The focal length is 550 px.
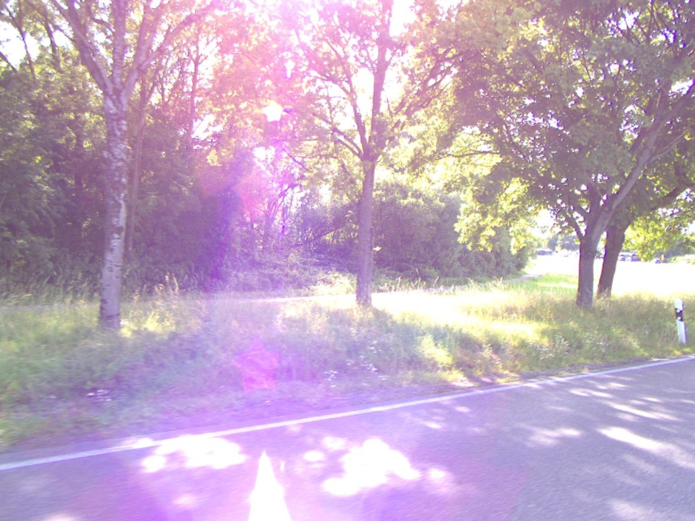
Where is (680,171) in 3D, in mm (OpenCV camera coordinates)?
(13954, -3629, 25270)

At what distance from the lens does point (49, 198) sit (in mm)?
21239

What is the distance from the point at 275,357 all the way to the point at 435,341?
3502 millimetres

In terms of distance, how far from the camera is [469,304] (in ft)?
49.5

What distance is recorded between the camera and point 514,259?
271 ft

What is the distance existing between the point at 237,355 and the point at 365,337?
7.60 ft

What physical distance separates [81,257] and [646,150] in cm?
1986

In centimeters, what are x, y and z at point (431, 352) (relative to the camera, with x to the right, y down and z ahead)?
(132, 143, 912)

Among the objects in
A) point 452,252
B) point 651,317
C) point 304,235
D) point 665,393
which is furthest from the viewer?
point 452,252

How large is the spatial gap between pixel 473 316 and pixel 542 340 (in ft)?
8.90

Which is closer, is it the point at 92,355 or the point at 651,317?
the point at 92,355

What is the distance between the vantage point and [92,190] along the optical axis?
74.2ft

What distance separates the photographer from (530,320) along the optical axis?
12889 mm

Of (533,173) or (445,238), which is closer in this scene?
(533,173)

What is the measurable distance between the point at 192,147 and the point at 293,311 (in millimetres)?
17597

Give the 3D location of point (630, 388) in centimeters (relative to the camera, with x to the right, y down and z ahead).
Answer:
(361, 159, 760)

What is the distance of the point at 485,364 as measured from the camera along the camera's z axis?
9166 millimetres

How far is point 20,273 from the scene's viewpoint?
1648cm

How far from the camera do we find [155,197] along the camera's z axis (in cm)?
2147

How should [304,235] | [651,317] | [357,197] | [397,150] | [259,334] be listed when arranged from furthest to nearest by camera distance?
[304,235]
[397,150]
[357,197]
[651,317]
[259,334]

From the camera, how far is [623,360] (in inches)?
398

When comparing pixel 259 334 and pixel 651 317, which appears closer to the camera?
pixel 259 334

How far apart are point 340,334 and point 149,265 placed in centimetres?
1403
